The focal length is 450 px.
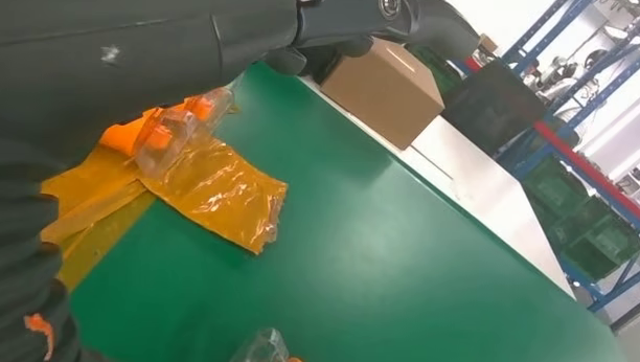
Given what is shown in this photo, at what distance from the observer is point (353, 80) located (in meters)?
0.811

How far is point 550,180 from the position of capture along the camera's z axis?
7.939 feet

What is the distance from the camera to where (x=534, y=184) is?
243.1cm

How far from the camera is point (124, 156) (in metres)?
0.395

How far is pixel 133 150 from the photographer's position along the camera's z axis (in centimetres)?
38.7
